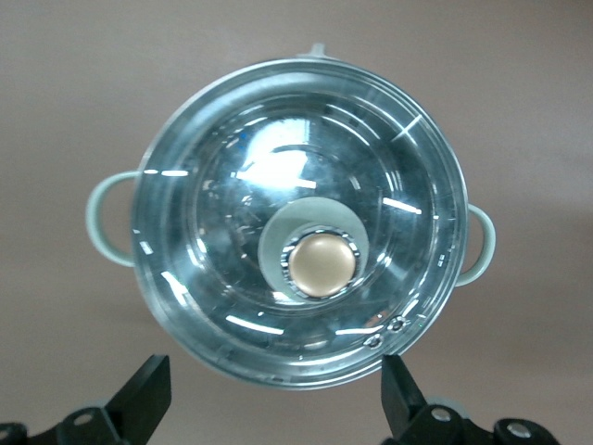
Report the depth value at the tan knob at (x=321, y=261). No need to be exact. Approx. 20cm.
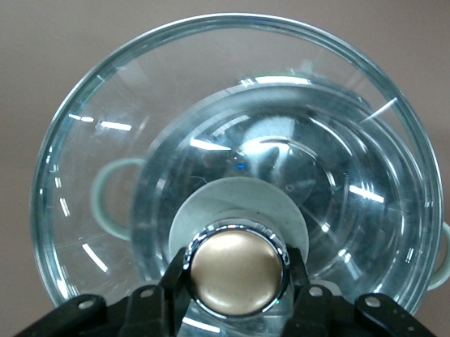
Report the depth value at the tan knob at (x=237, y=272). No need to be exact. Approx. 13cm.
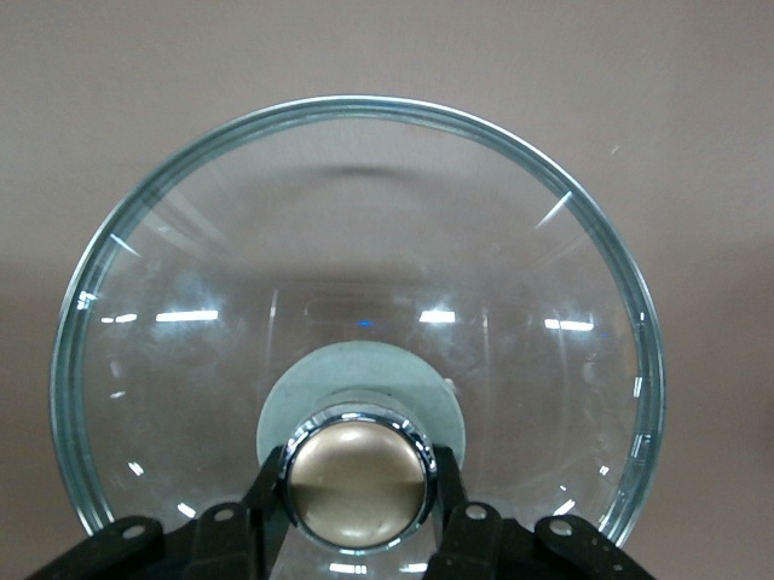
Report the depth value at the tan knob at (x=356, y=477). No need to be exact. Approx. 13cm.
